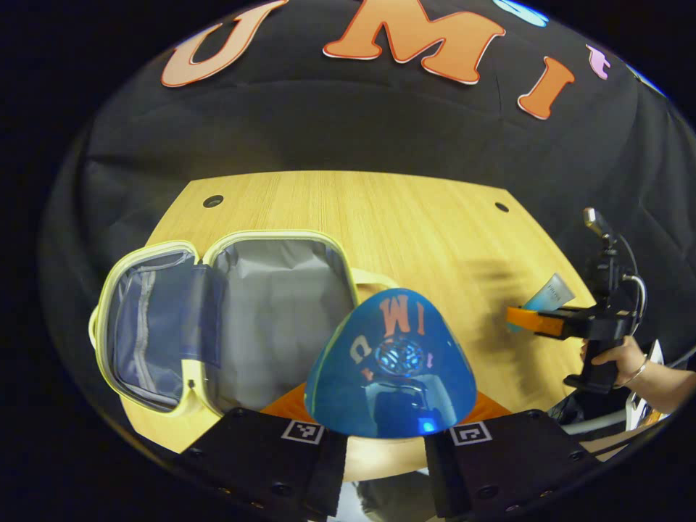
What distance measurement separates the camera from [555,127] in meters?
0.401

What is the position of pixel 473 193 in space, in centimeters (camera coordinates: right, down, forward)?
(38.5, -24.8, 62.4)

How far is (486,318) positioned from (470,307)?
0.132ft

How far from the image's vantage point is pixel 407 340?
8.2 centimetres

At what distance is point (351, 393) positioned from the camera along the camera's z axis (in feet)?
0.233

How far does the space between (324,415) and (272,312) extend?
27.6 cm

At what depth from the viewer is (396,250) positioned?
0.444 metres

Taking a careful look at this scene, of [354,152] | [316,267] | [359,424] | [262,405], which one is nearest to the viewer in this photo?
[359,424]

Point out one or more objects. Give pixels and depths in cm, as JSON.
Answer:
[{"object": "wooden table", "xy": [402, 217], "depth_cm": 51.0}, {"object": "small yellow-edged suitcase", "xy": [221, 319], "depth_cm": 28.1}, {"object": "shiny blue container", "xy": [388, 366], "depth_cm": 7.5}]

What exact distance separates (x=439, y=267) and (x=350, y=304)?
199 mm

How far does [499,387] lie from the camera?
10.26 inches

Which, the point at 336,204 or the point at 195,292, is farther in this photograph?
the point at 336,204

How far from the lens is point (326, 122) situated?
0.480 m

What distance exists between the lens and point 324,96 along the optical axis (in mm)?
411

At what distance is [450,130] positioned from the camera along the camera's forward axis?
485 millimetres

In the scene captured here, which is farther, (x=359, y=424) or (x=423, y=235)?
(x=423, y=235)

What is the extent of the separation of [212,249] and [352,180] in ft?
1.426

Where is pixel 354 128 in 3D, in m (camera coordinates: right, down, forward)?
(0.002, -0.381, 0.503)
